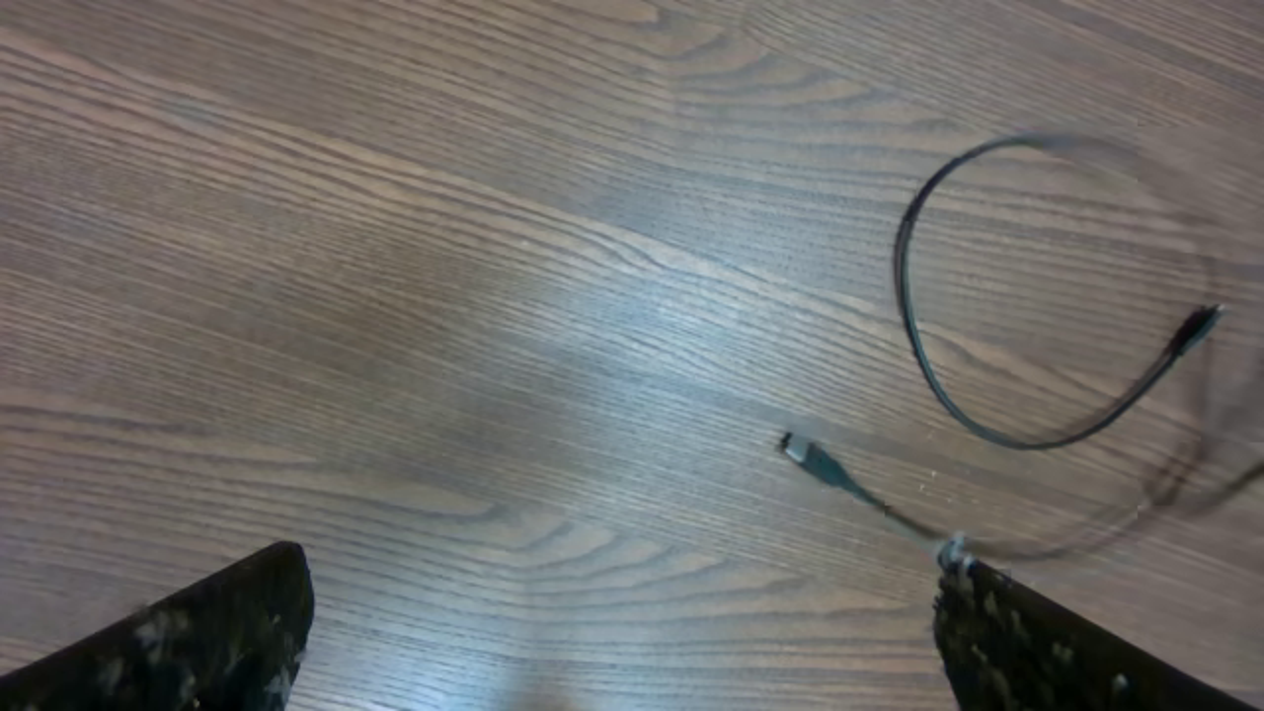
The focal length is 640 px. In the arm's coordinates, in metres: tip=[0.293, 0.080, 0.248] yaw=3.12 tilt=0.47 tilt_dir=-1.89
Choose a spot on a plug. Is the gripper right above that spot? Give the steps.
Plug: pixel (808, 455)
Where the gripper would land: (561, 413)
Error right in the image ~ 0.142 m
Error up in the image ~ -0.025 m
Image right, in the arm's axes = (cos(yaw), sin(yaw)) = (cos(3.12), sin(3.12)) = (-1.000, 0.022)
Image up, in the arm's axes = (-sin(yaw), cos(yaw)) = (-0.022, -1.000)
Move = error right * image right + error up * image up = 0.142 * (-1.000, 0.022) + (-0.025) * (-0.022, -1.000) = (-0.141, 0.028) m
Goal = tip + move = (0.293, 0.080) + (-0.141, 0.028) = (0.152, 0.108) m
Distance to move = sqrt((-0.141)**2 + 0.028**2) = 0.144 m
Lined up (within 0.02 m)? 0.144 >= 0.02, so no
